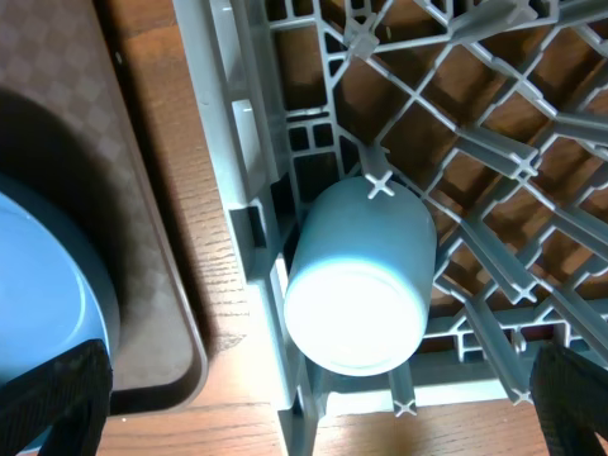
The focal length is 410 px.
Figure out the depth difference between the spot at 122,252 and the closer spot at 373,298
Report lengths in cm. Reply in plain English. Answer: Around 12.3 centimetres deeper.
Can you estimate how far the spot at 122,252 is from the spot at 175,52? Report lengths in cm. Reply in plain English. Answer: Estimated: 13.1 centimetres.
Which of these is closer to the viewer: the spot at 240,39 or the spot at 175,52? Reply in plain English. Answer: The spot at 240,39.
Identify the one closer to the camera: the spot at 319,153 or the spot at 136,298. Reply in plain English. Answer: Pretty sure it's the spot at 319,153.
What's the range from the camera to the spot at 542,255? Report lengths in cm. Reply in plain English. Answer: I'd say 25.0 centimetres.
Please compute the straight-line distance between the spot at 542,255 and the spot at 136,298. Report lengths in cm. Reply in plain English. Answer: Somewhere around 26.9 centimetres.
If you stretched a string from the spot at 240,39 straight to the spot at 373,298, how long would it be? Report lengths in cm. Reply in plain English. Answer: I'd say 11.2 centimetres.
